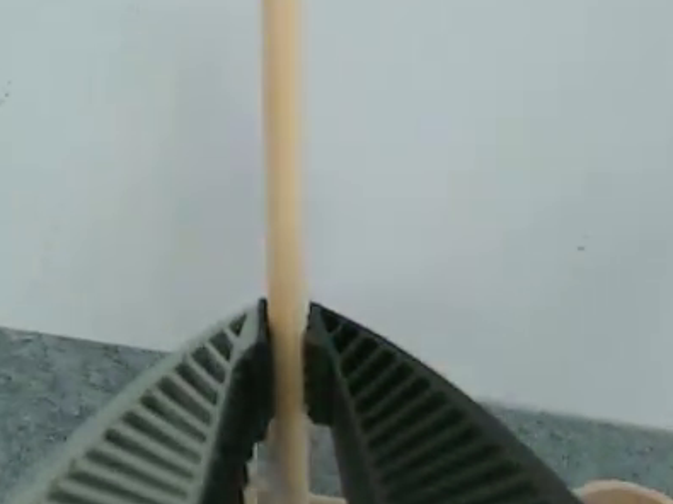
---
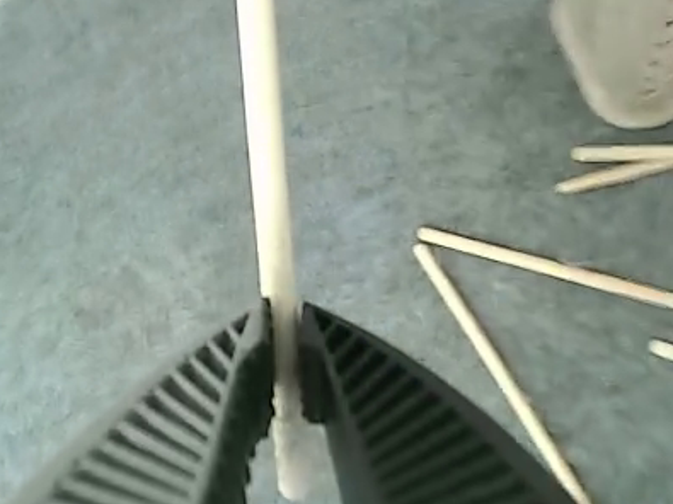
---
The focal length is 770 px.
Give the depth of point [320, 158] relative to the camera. 34.6 cm.
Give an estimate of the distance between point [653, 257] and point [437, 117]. 10.5 cm.
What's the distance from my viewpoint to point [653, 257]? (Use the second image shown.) 30.1 cm.
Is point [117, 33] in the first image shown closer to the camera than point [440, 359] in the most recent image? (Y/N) Y.
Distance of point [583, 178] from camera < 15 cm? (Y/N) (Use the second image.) N.
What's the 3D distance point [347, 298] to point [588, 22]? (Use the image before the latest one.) 16.2 cm.
